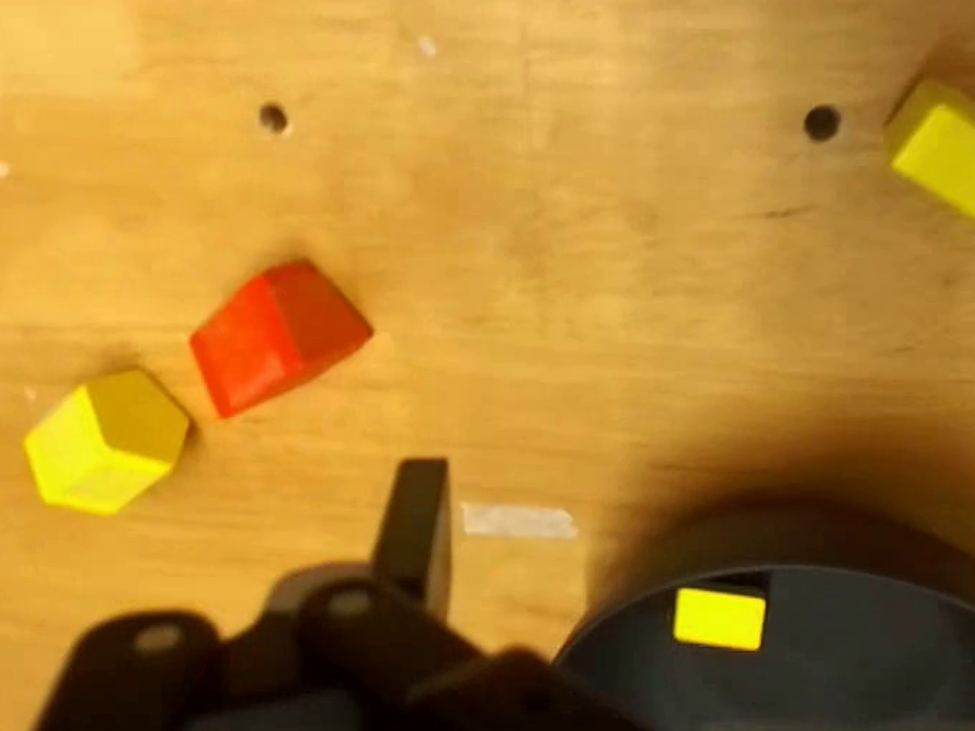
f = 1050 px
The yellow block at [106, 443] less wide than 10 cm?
yes
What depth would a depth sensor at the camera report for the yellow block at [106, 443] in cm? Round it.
35
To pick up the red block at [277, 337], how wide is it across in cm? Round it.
4
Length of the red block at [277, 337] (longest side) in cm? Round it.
5
